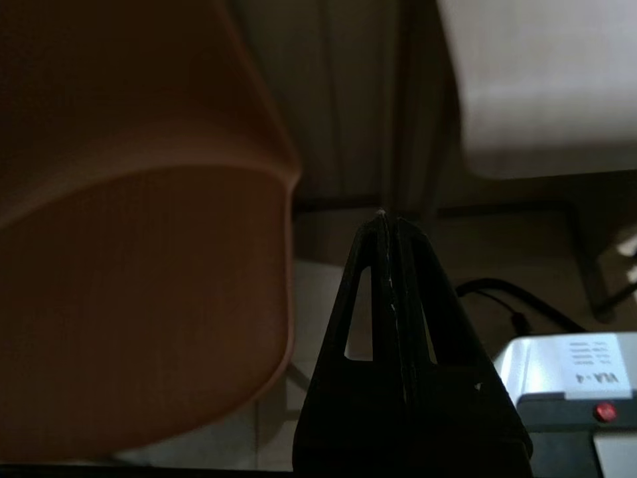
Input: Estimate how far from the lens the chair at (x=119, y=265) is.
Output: 589 mm
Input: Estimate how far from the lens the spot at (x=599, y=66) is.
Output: 266 mm
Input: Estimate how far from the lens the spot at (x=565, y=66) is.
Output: 268 mm
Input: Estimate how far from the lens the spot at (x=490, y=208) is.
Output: 1146 mm
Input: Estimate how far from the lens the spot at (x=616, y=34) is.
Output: 273 mm
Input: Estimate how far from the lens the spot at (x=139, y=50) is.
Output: 530 mm
